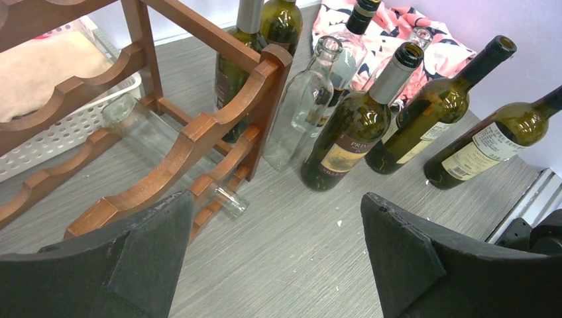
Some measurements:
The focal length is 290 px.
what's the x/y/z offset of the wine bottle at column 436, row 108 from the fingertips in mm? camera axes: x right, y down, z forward 229, -93, 265
